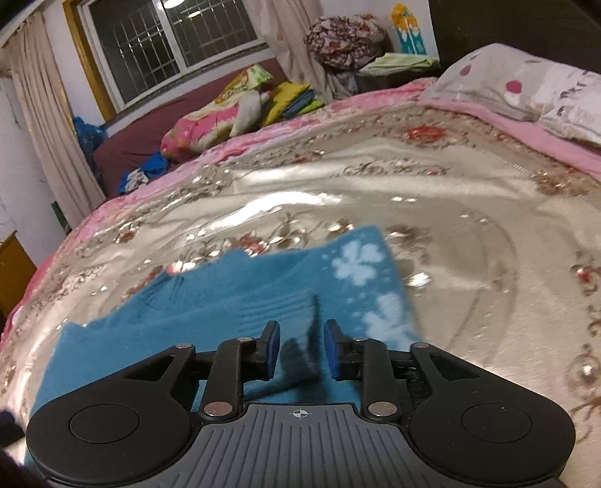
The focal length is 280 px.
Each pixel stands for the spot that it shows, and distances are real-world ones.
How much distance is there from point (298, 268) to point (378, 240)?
7.5 cm

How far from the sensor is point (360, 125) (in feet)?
2.004

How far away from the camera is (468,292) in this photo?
197 mm

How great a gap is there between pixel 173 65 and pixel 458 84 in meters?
2.135

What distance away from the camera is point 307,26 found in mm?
1406

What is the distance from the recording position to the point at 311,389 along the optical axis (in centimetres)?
15.4

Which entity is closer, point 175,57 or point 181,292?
point 181,292

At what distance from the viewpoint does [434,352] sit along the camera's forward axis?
8.1cm

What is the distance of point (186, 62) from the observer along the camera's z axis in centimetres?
164.6

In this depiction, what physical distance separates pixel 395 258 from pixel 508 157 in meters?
0.324

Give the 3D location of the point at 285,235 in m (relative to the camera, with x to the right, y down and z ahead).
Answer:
(-0.021, -0.032, 0.348)

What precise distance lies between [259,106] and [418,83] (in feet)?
2.767

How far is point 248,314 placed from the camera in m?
0.221

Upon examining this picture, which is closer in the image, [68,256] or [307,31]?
[68,256]

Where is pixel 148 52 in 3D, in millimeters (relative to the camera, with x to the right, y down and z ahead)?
(-1253, -1696, 1548)

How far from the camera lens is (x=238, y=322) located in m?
0.219

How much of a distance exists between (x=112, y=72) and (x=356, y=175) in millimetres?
2490

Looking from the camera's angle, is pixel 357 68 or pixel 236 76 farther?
pixel 236 76

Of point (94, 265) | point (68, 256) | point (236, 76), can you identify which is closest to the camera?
point (94, 265)

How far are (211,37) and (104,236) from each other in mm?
1930

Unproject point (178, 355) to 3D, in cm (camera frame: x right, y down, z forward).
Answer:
(-3.9, 3.0, 7.9)

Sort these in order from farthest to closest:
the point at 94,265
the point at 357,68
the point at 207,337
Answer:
the point at 357,68 > the point at 94,265 > the point at 207,337

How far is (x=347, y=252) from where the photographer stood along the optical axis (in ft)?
0.763
